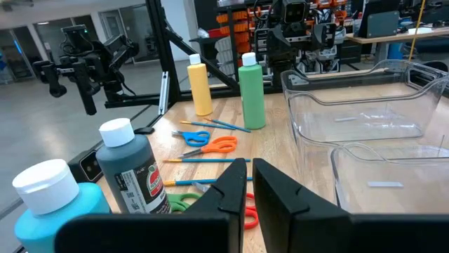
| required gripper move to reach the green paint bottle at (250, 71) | Right: 3.7 cm, then up: 0.1 cm, then forward: 36.9 cm. |
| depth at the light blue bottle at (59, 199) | 13.8 cm. |
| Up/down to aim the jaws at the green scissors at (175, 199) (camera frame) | Down. |
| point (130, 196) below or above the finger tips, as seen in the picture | Below. |
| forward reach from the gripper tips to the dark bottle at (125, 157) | 8.3 cm. |
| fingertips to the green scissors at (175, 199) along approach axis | 17.2 cm. |
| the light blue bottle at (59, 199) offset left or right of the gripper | Left: 11.2 cm. |
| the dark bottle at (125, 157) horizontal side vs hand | Left. |
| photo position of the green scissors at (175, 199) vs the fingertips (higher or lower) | Lower. |
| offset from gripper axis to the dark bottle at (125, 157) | Left: 10.0 cm, then down: 4.0 cm. |
